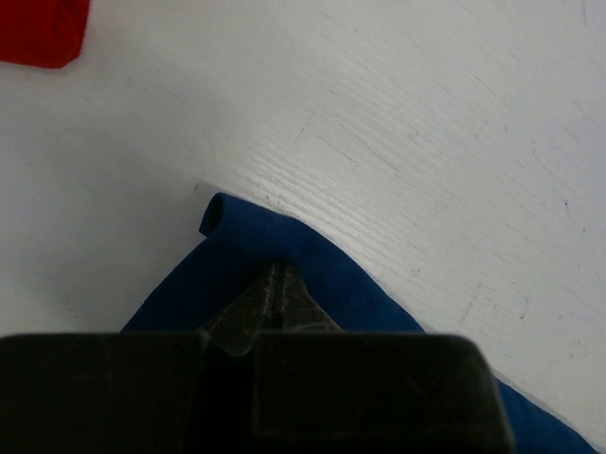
Operator: What distance is there between point (509, 263) and point (40, 80)?
[A] 4.9 cm [B] 44.1 cm [C] 10.2 cm [D] 21.2 cm
Robot: D
Operator: For this image, determine the depth of point (490, 68).
[A] 41.1 cm [B] 16.5 cm [C] 10.4 cm [D] 26.0 cm
Robot: B
Operator: What's nearer the camera in this picture, point (509, 263) or point (218, 263)?
[A] point (218, 263) [B] point (509, 263)
Robot: A
Operator: distance camera point (490, 192)
[A] 12.2 cm [B] 24.8 cm [C] 35.3 cm [D] 17.4 cm
Robot: D
Operator: Given point (314, 359) and point (40, 80), return the one closer to the camera.
[A] point (314, 359) [B] point (40, 80)
Robot: A
